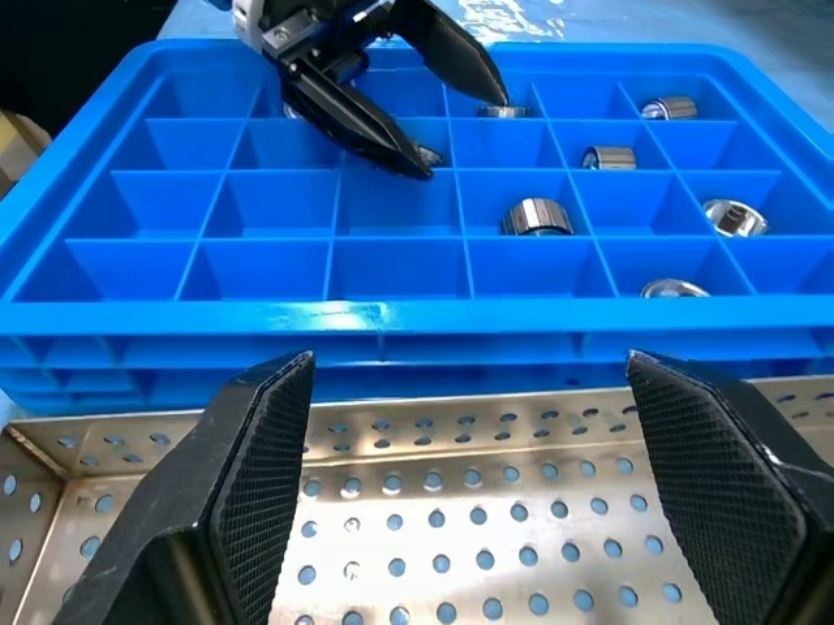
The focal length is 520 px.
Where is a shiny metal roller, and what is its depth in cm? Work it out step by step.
Position in the image: (537, 215)
Edge pixels: (504, 216), (567, 216)
Size in the image = 567 - 504 = 63 px
True size ≈ 2.8 cm
Depth = focal length * true size / size in the image = 520 * 2.8 / 63 = 23.1 cm
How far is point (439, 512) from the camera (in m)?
0.18
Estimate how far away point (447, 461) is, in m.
0.19
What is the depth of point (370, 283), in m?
0.23
